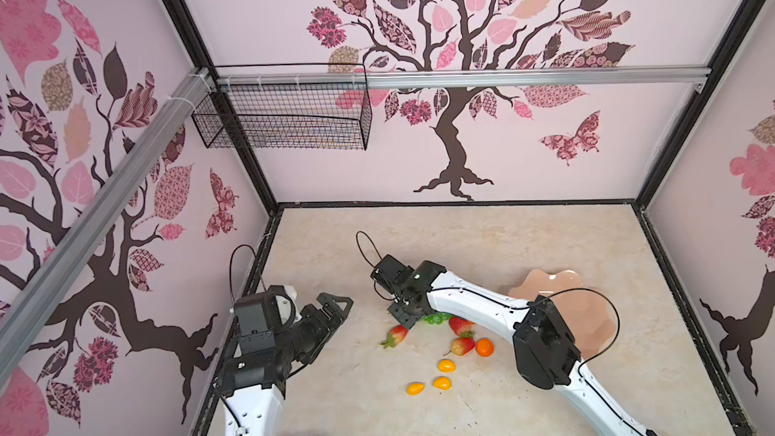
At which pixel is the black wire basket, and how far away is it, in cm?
(265, 99), 94.3 cm
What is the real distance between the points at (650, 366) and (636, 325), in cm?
10.3
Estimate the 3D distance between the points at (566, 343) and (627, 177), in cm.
80.7
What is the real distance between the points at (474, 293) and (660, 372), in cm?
55.2
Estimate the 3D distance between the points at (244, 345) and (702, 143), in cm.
116.7
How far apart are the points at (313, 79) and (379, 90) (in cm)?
15.8
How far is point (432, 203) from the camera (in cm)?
123.8
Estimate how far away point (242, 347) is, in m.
0.58
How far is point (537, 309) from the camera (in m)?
0.61
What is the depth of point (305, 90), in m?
0.93
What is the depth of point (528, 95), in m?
1.01
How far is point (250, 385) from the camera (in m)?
0.51
